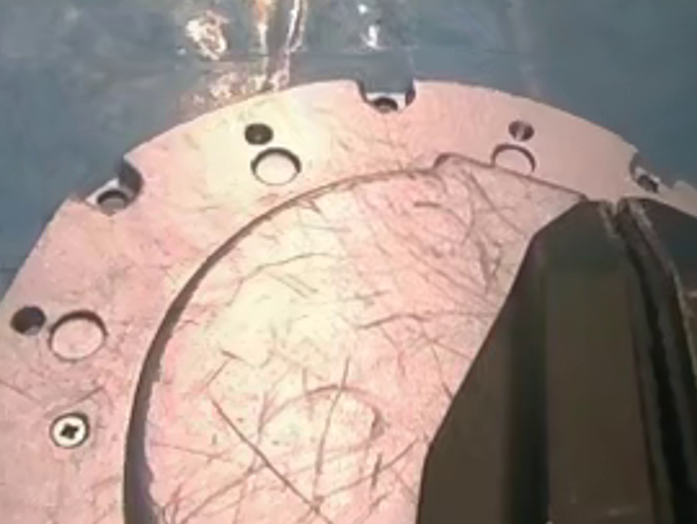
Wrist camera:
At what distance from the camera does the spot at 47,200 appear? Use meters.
around 0.170m

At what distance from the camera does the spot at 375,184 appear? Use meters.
around 0.116m

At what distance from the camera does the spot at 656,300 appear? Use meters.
around 0.077m

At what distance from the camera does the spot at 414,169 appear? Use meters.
around 0.118m

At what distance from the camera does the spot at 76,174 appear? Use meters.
around 0.174m

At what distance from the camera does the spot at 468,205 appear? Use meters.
around 0.113m

